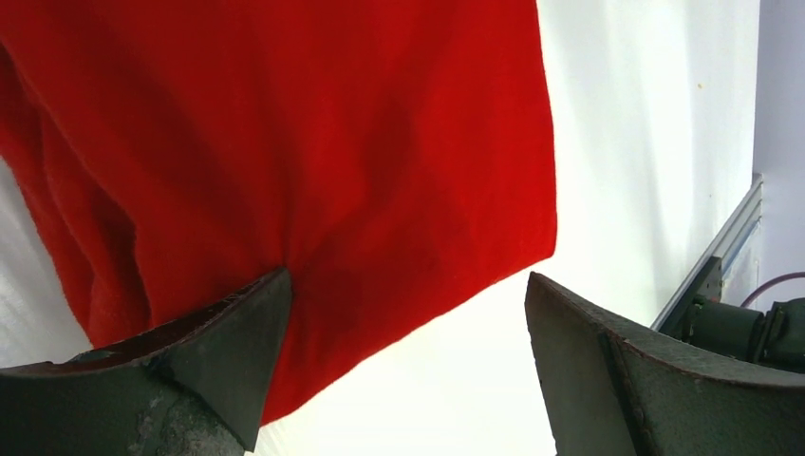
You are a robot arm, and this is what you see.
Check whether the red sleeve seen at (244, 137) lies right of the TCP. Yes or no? No
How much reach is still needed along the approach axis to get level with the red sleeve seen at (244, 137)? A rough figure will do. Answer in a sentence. In the pointing direction, the distance still to close between the jaws and the red sleeve seen at (244, 137) is 2 cm.
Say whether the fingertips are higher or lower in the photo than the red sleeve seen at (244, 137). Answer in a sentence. The fingertips are lower in the photo.
